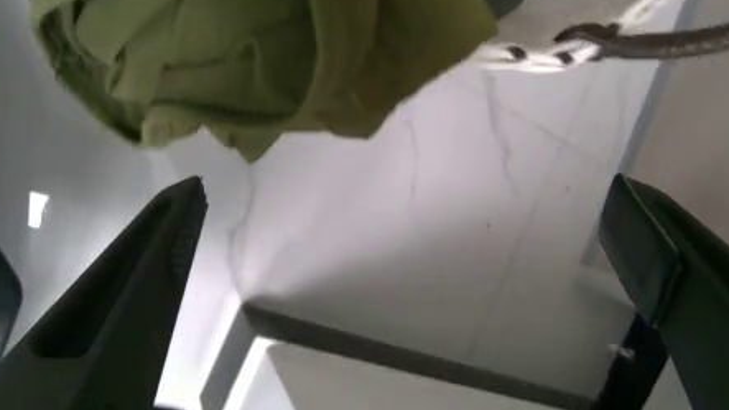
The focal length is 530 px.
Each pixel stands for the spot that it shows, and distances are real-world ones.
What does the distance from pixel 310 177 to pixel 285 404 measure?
0.300 meters

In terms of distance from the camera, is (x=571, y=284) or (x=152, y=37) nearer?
(x=152, y=37)

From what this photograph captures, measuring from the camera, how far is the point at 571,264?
3.146ft

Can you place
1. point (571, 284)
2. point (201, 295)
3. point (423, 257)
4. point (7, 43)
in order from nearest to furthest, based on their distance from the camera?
point (7, 43), point (201, 295), point (423, 257), point (571, 284)

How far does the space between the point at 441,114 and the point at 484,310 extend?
1.145 ft

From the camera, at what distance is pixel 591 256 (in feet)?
3.109

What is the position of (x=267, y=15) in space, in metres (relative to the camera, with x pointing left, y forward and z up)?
(0.034, 0.186, 0.066)

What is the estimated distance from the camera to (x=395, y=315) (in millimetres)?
835

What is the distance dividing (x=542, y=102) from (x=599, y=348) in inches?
20.65

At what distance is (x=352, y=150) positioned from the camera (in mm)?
733

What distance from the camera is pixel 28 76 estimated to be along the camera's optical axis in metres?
0.564

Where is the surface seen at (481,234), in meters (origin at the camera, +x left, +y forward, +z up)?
(-0.189, 0.862, -0.048)

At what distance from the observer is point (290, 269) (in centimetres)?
74.2

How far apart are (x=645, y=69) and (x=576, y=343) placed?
51.8 cm

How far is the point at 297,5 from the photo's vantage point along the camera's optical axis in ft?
0.608

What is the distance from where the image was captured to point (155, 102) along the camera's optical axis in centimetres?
20.9

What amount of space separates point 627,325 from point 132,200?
0.942 m

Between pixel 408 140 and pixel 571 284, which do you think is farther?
pixel 571 284

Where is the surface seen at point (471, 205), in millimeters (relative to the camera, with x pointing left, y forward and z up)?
(-168, 840, 0)

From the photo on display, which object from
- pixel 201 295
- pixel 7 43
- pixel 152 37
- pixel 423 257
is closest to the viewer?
pixel 152 37

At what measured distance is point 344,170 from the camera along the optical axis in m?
0.738

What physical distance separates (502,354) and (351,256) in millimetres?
374

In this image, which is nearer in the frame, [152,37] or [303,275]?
[152,37]
